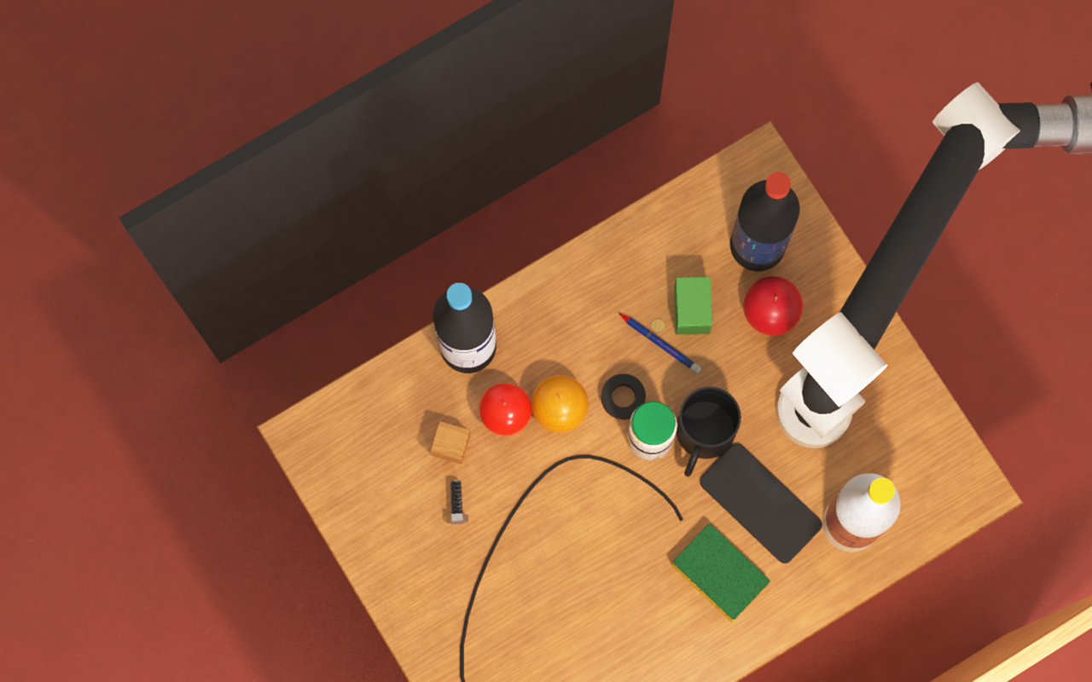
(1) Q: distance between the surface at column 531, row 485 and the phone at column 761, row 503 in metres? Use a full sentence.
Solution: The 3D distance between the surface at column 531, row 485 and the phone at column 761, row 503 comes to 0.3 metres.
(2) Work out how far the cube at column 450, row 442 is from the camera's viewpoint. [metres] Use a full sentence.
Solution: Looking through the camera, the cube at column 450, row 442 is about 3.1 metres away.
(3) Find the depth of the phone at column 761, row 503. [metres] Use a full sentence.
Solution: Relative to the camera, the phone at column 761, row 503 sits at a depth of 3.1 metres.
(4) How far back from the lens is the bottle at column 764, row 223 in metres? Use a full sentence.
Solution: The bottle at column 764, row 223 is at a depth of 3.0 metres.
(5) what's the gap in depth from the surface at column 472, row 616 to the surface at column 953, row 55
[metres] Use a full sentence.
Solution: Subtracting the depth of the surface at column 472, row 616 from that of the surface at column 953, row 55 gives 0.8 metres.
